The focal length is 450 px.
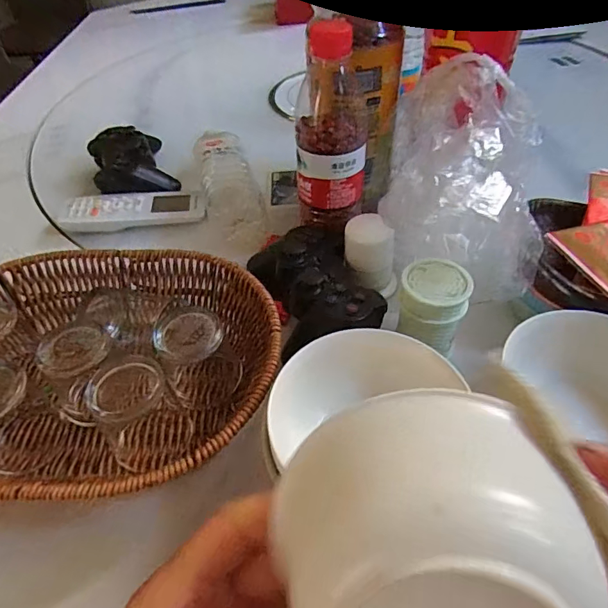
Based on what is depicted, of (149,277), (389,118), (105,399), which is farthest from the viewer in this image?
(389,118)

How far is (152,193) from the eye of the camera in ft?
1.776

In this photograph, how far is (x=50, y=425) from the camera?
33.0 cm

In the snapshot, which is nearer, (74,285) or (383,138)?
(74,285)

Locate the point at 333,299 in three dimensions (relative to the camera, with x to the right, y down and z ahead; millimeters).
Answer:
(23, -3, 359)

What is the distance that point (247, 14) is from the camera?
3.915 feet

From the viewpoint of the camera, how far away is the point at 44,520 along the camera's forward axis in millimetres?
309

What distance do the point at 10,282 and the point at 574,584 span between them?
41.7cm

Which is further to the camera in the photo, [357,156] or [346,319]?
[357,156]

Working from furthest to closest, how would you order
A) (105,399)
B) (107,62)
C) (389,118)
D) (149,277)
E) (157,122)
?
(107,62) > (157,122) > (389,118) > (149,277) > (105,399)

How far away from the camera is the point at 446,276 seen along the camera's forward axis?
1.092ft

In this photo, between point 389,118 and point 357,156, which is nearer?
point 357,156

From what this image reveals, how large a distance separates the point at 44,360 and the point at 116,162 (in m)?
0.320

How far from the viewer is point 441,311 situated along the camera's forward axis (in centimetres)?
32.2

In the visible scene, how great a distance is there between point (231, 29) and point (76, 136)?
23.64 inches

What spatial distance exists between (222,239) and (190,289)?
0.094 m

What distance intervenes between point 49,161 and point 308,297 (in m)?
0.524

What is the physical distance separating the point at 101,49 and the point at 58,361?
3.483ft

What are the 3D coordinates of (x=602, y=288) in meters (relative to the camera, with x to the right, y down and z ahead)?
(0.204, -0.011, 0.310)

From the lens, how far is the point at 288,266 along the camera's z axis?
1.324ft

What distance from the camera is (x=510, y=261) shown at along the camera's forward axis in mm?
345

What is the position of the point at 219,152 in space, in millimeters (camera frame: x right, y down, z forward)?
(-96, -171, 511)

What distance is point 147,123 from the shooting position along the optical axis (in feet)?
2.435
